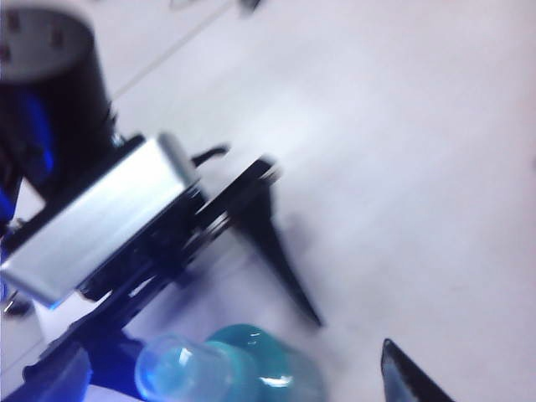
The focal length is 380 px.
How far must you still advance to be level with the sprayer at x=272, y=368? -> 3.4cm
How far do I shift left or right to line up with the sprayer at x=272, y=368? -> 0.8cm to the right
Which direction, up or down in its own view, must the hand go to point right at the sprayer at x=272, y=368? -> down
